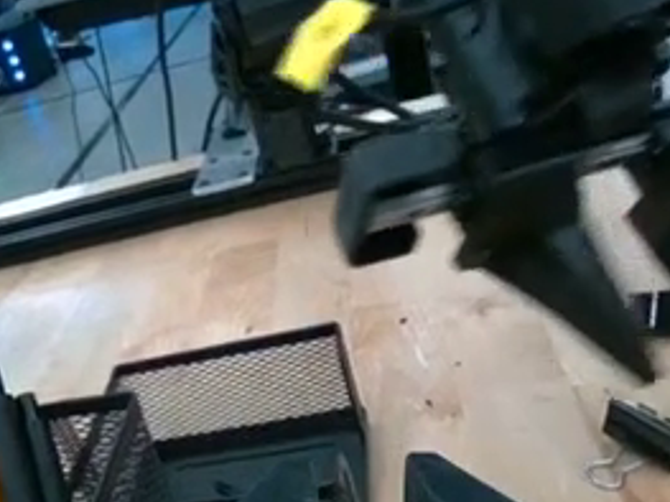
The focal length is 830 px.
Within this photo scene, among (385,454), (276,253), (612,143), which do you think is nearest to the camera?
(612,143)

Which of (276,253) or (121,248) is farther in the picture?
(121,248)

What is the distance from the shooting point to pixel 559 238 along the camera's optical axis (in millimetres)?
272

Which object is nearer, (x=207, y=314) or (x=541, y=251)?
(x=541, y=251)

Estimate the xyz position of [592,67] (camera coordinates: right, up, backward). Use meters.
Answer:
(0.082, 0.058, -0.281)

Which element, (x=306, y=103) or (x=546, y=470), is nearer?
(x=546, y=470)

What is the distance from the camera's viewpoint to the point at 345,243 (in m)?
0.286

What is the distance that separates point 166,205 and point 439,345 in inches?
12.10

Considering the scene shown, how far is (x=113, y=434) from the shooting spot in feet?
0.777

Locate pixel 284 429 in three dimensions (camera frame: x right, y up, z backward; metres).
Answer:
(-0.023, -0.080, -0.362)

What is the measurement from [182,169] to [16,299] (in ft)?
0.645

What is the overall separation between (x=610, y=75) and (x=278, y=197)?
0.376 m

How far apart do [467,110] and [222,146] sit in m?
0.446

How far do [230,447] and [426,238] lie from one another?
21.0 cm

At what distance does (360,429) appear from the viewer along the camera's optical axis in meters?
0.353

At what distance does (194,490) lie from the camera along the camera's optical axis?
1.120 feet

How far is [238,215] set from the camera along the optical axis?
0.634 m

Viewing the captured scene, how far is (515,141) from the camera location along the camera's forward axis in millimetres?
280

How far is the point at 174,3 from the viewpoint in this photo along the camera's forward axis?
3.756 feet

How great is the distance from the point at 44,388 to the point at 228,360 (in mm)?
166

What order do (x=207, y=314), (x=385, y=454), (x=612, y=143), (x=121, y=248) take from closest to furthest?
(x=612, y=143) → (x=385, y=454) → (x=207, y=314) → (x=121, y=248)

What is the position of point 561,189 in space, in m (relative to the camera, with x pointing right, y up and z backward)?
(0.071, 0.019, -0.272)

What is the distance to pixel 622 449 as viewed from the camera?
316mm
